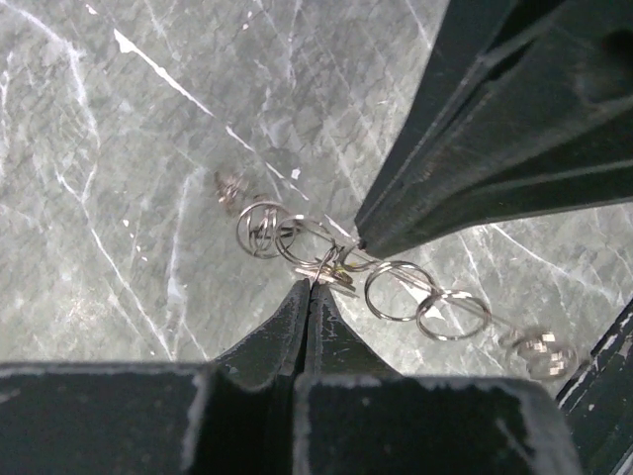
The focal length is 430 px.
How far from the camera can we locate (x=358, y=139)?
0.322 metres

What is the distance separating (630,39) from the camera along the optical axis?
0.169 feet

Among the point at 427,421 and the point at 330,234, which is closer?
the point at 427,421

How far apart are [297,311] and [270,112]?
0.242 metres

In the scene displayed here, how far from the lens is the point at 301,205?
31.7 cm

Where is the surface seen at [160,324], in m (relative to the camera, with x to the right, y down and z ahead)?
(-0.111, 0.062, 0.307)

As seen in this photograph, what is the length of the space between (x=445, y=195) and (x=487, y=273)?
24.5 cm

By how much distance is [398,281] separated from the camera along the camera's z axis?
31.2cm

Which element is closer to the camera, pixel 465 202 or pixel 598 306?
pixel 465 202

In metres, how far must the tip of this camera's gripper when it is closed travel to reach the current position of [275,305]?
0.166

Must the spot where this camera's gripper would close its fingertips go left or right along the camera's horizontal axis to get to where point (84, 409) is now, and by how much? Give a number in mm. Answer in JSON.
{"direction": "left", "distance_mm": 17}

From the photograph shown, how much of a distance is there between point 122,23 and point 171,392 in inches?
14.54

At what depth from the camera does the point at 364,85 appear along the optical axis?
1.072 feet

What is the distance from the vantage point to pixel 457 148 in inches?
3.27

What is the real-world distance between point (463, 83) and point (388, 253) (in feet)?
0.171

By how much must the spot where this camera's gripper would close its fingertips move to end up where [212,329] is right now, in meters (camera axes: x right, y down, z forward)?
(-0.073, 0.047, 0.158)

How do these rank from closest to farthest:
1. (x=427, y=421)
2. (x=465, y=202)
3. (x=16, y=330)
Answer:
(x=427, y=421) < (x=465, y=202) < (x=16, y=330)

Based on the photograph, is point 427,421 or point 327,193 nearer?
point 427,421

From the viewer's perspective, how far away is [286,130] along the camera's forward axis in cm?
32.2

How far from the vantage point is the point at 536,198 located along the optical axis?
0.107 meters

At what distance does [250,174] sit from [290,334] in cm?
23.7

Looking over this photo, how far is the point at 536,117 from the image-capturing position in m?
0.066

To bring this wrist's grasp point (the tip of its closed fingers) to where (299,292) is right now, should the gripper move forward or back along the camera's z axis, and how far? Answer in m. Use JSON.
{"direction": "back", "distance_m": 0.021}

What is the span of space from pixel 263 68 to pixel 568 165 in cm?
28.1

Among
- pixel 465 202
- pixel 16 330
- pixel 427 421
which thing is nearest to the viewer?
pixel 427 421

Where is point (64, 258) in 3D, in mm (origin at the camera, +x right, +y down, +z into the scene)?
(-180, 15, 310)

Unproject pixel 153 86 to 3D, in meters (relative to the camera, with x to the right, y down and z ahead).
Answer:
(-0.122, -0.113, 0.324)
